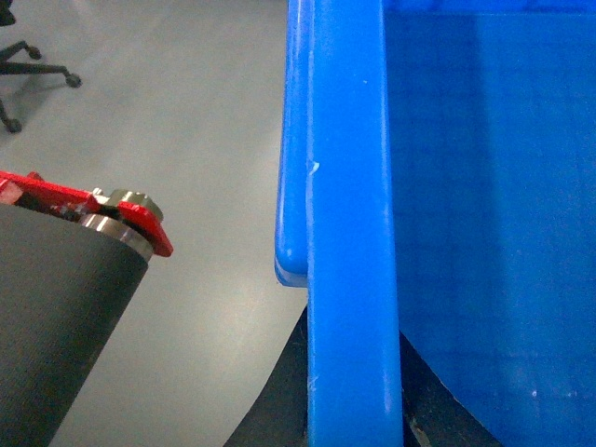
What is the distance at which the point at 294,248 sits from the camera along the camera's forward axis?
0.274 ft

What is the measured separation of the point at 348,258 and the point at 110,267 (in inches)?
15.66

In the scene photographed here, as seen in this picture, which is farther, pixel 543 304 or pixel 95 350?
pixel 95 350

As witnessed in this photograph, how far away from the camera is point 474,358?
0.702 ft

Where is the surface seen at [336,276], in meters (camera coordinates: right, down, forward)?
(0.005, 0.008, 0.065)

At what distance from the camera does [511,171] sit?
0.775ft

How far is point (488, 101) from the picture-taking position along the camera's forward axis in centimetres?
24.7

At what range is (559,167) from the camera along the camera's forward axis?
23.7 centimetres

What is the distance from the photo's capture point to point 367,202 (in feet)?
0.22

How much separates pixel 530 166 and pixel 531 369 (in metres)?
0.12

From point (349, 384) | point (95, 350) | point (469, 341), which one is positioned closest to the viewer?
point (349, 384)

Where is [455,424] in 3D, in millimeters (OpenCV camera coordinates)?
(24, 32, 61)

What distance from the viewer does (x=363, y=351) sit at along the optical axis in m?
0.06

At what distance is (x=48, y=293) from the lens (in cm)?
36.0

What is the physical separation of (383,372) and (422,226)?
0.18 m

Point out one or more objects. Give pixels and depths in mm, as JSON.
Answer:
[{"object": "red bracket", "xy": [143, 222], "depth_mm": 416}]

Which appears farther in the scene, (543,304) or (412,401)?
(543,304)

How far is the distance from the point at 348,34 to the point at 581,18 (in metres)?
0.28
